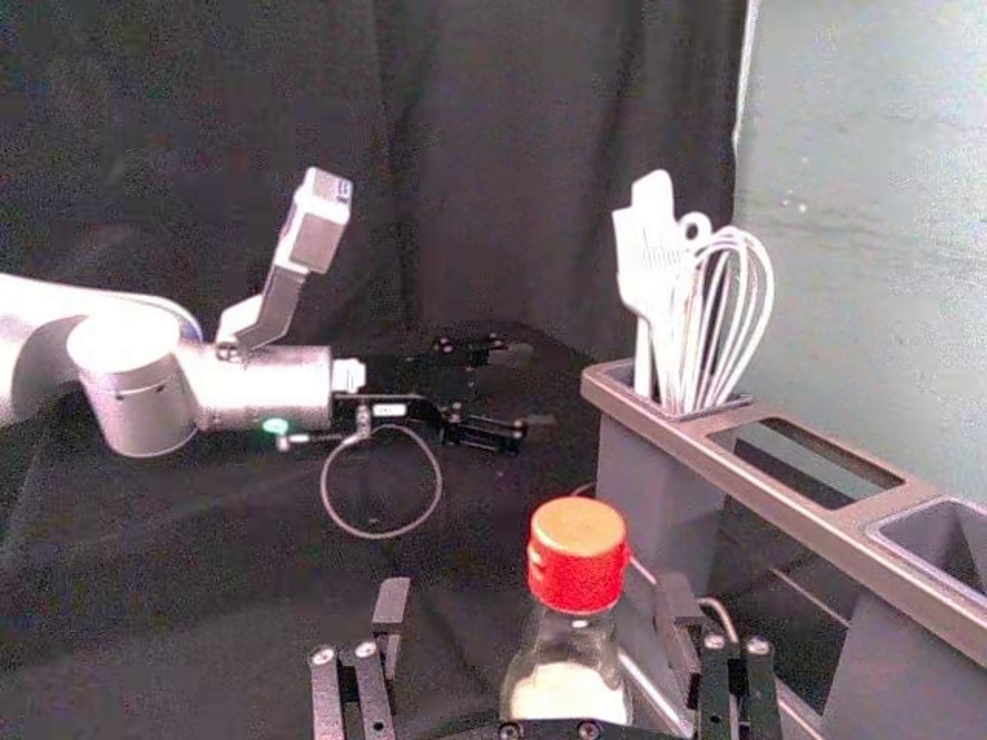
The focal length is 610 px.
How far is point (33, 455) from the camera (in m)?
0.58
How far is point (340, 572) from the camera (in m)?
0.41
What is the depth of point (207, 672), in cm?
34.2
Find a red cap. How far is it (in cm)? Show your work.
Location: (577, 548)
Edges: (579, 498), (579, 612)
Span in the image = 612 - 498 = 114 px
Actual span ~ 3.4 cm
Depth = focal length * actual span / span in the image = 610 * 3.4 / 114 = 18.2 cm
